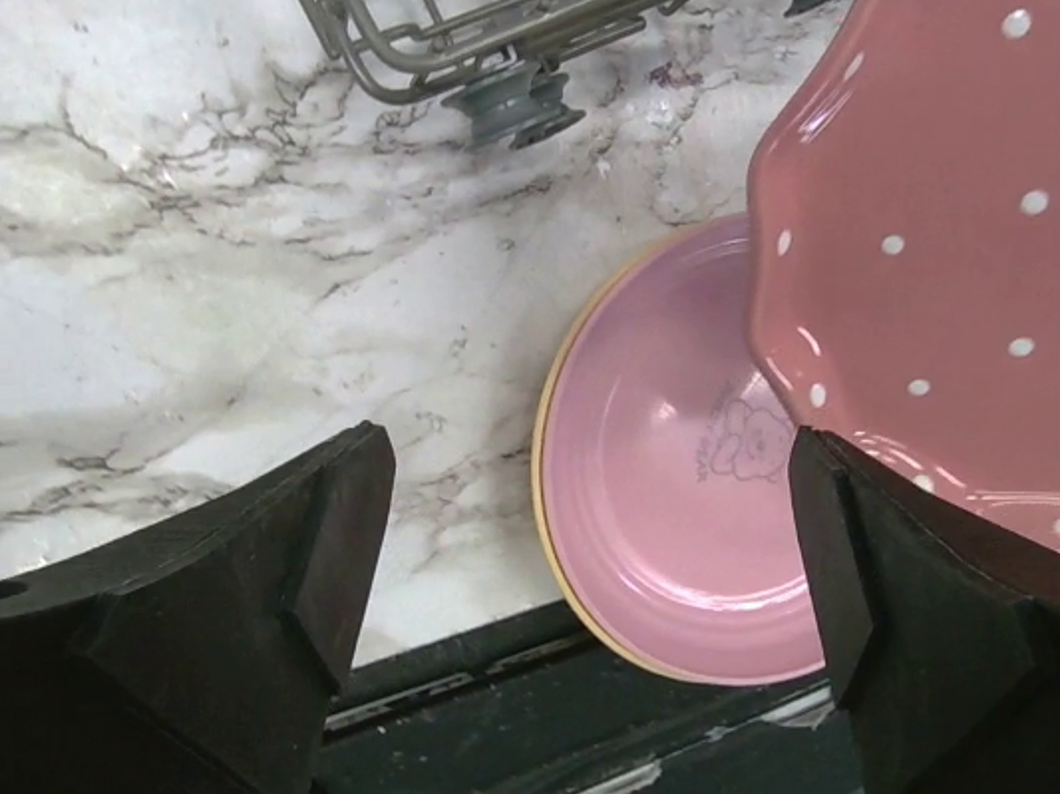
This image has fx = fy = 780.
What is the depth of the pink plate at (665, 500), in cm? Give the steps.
Real span ~ 17.3 cm
Opposite edges: (641, 263), (695, 680)
Apparent span = sqrt((695 - 641)**2 + (680 - 263)**2) = 420 px
Depth = focal length * real span / apparent span = 780 * 17.3 / 420 = 32.1 cm
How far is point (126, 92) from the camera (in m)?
0.256
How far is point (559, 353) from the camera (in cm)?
29.1
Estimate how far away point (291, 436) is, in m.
0.284
